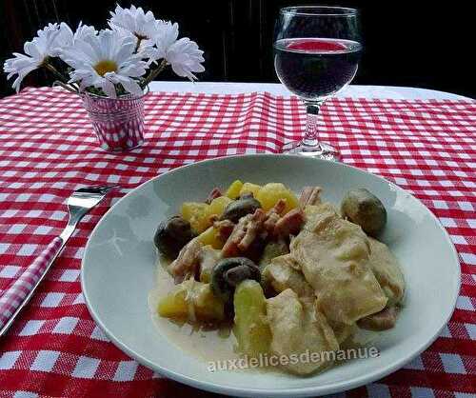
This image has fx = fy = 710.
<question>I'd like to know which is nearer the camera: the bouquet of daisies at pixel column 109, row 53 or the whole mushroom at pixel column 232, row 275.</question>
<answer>whole mushroom</answer>
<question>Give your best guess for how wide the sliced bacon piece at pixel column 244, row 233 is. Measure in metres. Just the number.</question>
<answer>0.016</answer>
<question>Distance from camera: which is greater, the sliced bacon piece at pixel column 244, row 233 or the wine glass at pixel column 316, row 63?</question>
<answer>wine glass</answer>
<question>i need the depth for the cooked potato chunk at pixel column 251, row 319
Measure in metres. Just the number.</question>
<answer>0.426</answer>
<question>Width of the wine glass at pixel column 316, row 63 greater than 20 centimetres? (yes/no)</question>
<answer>No.</answer>
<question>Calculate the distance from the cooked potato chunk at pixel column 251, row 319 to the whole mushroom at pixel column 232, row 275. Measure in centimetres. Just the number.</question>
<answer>3.1</answer>
